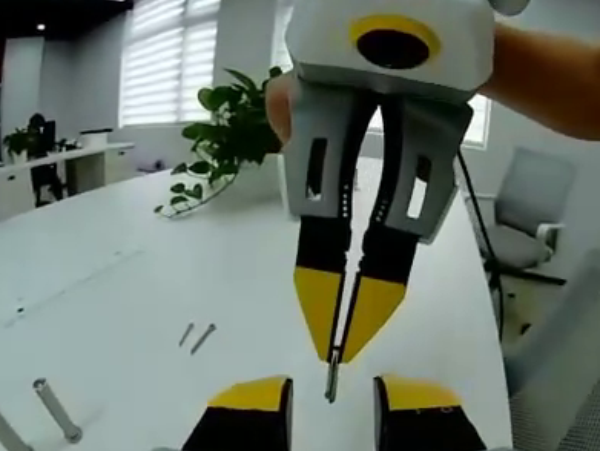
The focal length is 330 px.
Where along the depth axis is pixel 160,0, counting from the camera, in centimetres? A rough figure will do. 295 cm
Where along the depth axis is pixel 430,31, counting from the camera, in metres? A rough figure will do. 0.07 m
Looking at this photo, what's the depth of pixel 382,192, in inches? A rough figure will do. 6 in
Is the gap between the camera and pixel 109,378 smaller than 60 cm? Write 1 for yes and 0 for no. 1
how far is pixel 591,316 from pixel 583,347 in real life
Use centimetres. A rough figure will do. 3 cm
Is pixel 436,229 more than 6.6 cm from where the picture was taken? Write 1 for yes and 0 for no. 1
